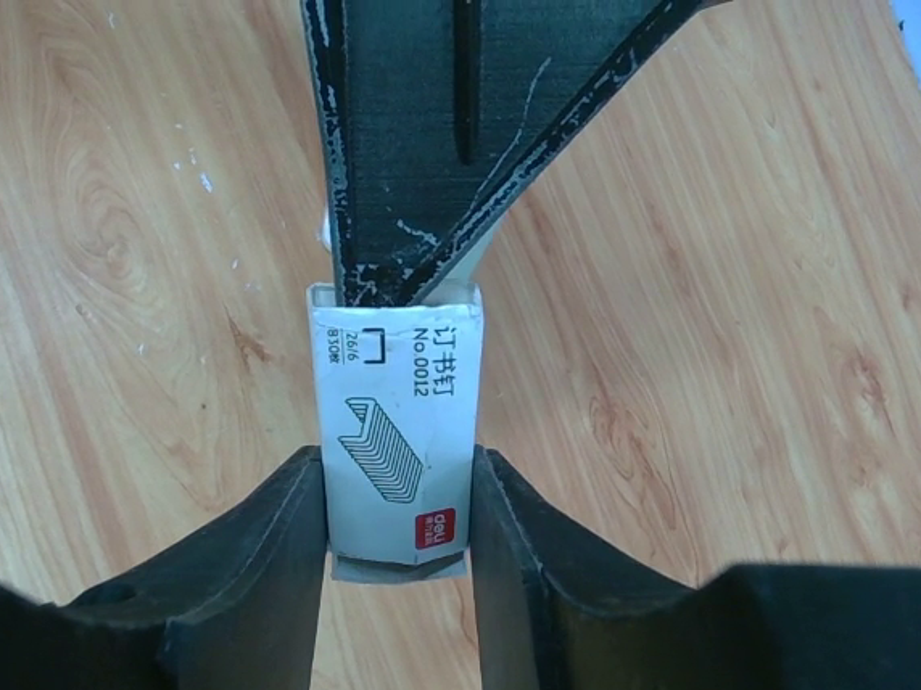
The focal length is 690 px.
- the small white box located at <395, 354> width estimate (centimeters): 2.8
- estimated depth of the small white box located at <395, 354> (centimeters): 12.2
